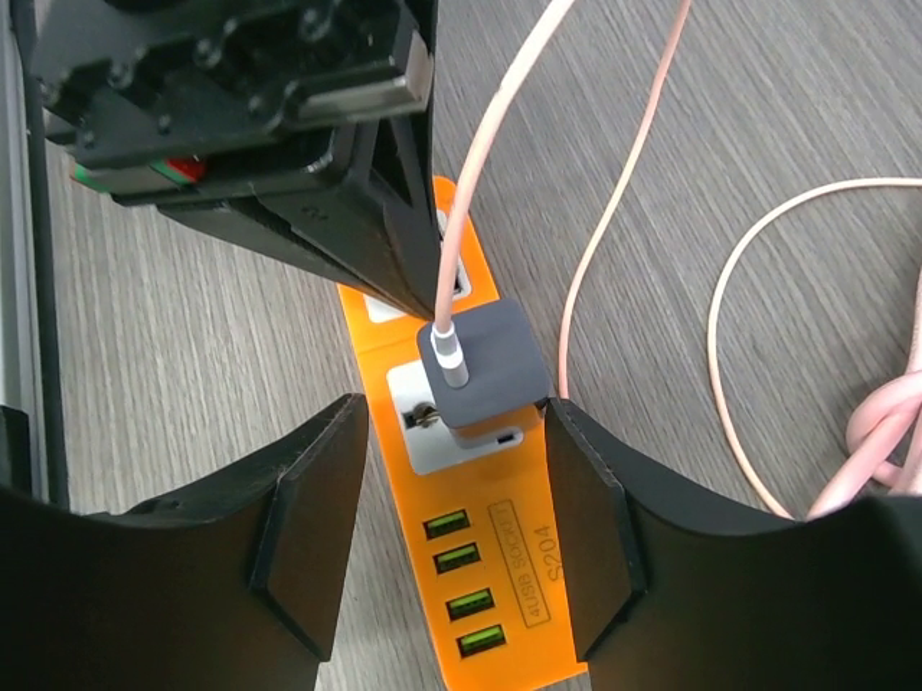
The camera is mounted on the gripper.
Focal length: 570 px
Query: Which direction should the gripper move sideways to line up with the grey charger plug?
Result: Right
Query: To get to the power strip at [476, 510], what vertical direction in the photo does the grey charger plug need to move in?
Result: Down
